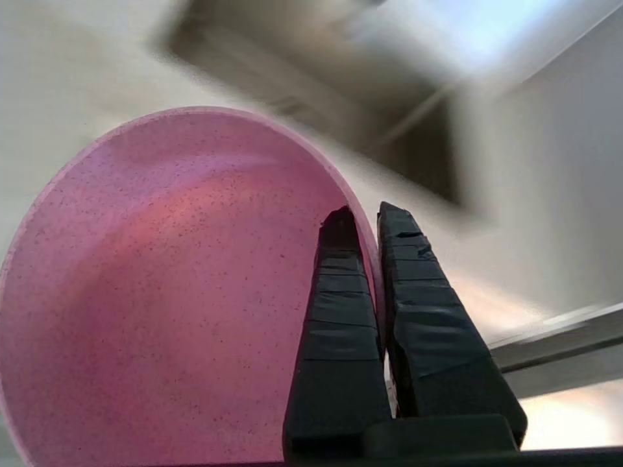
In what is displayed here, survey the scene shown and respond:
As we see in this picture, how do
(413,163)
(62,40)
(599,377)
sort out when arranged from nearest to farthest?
(62,40) → (599,377) → (413,163)

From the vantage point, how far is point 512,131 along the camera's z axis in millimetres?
870

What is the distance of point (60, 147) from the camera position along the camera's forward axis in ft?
1.21

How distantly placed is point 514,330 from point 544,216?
21.7 centimetres

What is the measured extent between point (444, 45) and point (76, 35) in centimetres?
70.5

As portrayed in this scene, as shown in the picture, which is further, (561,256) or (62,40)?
(561,256)

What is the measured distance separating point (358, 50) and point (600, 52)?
45.3 cm

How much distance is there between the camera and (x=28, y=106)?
0.37 meters

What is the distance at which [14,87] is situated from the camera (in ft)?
1.21

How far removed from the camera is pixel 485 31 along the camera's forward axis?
0.84m

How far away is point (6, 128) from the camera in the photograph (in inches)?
13.78

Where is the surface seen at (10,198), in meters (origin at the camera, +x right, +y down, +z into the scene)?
(-0.225, -0.026, 0.327)

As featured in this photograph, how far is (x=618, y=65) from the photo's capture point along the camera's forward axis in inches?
28.17

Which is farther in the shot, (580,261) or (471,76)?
(471,76)

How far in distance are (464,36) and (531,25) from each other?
5.04 inches

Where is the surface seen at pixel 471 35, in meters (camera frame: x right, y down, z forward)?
(0.328, -0.406, 0.852)

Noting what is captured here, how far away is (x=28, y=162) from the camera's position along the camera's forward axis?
34.7 centimetres

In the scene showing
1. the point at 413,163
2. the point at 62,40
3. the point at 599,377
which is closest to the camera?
the point at 62,40

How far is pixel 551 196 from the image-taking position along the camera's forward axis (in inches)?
28.29

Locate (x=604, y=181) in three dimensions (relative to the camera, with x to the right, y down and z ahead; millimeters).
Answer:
(467, -82, 647)

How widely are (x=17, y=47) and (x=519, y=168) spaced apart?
791mm

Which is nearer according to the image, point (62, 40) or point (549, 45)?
point (62, 40)

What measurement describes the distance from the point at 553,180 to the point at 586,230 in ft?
0.42
